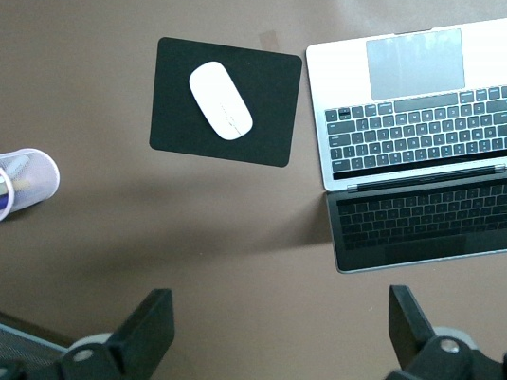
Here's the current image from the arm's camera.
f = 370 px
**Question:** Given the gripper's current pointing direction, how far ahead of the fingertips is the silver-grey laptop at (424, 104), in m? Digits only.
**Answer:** 0.370

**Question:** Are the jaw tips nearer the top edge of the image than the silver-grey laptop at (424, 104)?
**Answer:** no

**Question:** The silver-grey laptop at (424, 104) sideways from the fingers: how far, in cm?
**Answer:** 17.8 right

